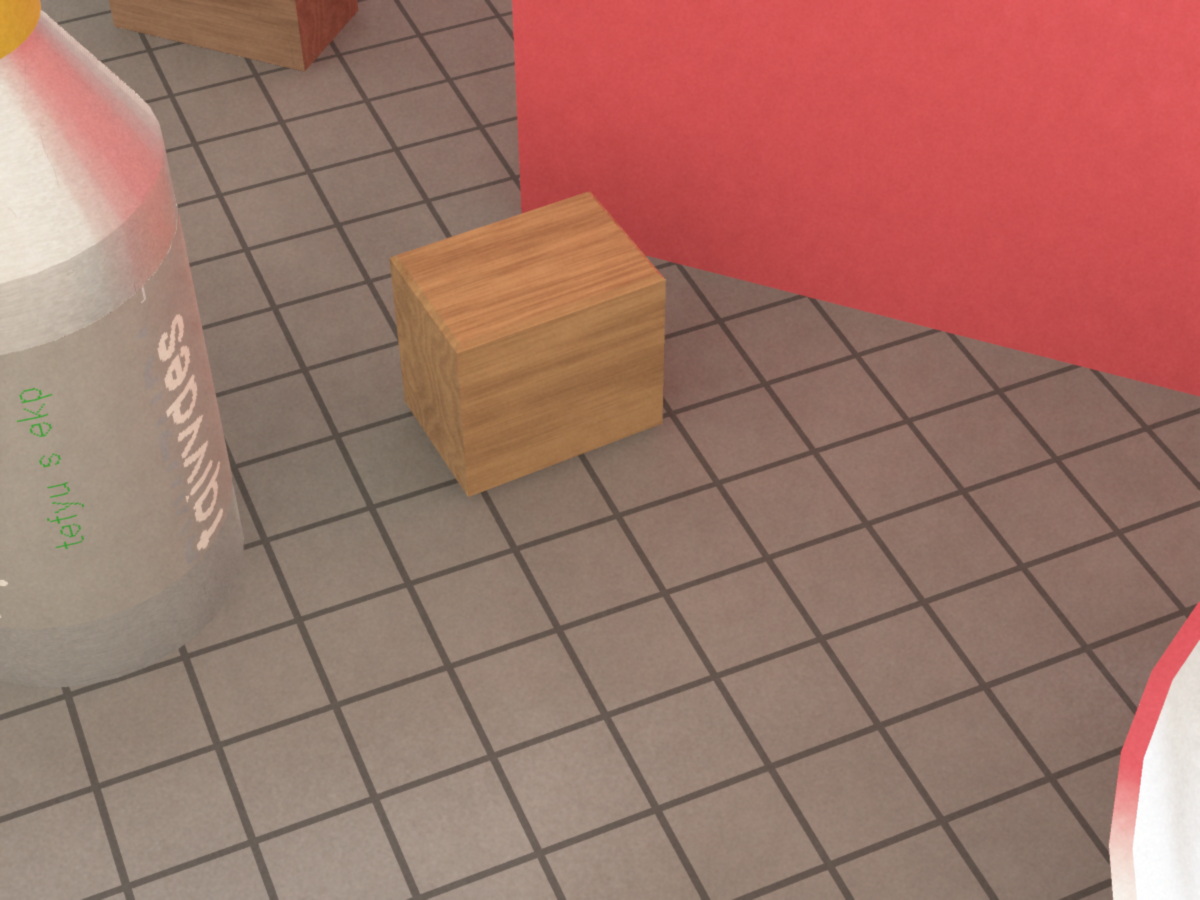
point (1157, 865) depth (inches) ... 10
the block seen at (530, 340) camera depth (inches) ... 13
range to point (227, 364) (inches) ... 15
